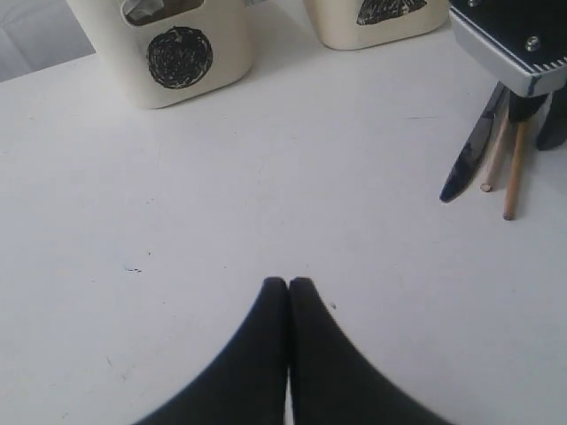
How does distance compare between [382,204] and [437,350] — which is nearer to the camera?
[437,350]

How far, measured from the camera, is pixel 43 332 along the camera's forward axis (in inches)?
11.57

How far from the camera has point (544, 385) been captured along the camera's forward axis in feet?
0.704

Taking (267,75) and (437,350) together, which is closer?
(437,350)

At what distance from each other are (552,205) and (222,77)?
1.110 feet

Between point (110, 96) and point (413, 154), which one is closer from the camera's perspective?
point (413, 154)

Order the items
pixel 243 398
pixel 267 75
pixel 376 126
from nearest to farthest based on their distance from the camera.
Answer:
pixel 243 398
pixel 376 126
pixel 267 75

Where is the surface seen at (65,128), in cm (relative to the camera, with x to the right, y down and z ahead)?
(-24.6, -7.3, 49.9)

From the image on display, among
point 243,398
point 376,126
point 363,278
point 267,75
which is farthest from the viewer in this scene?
point 267,75

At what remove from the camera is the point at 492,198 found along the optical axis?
307 mm

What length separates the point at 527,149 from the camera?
0.336 meters

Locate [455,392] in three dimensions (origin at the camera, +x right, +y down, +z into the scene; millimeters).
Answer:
(87, 100, 220)

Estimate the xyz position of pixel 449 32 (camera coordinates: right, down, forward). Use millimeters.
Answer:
(187, -179, 491)

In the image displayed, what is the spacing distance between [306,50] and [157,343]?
1.252 ft

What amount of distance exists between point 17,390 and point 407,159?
0.312 metres

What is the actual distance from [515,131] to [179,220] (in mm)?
278

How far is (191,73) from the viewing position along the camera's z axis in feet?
1.527

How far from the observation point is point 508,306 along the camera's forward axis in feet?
0.811

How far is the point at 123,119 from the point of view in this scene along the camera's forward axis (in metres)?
0.489

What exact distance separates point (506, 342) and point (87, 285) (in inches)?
10.74

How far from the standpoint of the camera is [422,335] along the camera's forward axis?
24.4 centimetres

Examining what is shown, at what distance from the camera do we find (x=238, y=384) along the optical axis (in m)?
0.069

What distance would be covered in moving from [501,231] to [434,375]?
111 millimetres
